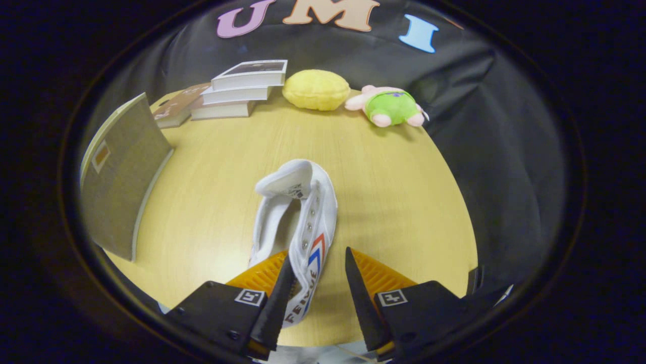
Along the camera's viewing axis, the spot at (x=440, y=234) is 9.7 inches out.
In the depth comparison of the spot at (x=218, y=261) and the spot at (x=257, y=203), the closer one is the spot at (x=218, y=261).
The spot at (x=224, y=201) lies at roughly 8.2 inches from the camera.
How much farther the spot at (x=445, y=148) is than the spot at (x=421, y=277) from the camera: 19.8 inches.
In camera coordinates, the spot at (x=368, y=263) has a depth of 4.6 inches.
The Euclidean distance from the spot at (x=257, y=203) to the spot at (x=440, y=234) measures 12.8 inches.
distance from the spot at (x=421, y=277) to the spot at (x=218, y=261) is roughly 11.8 inches
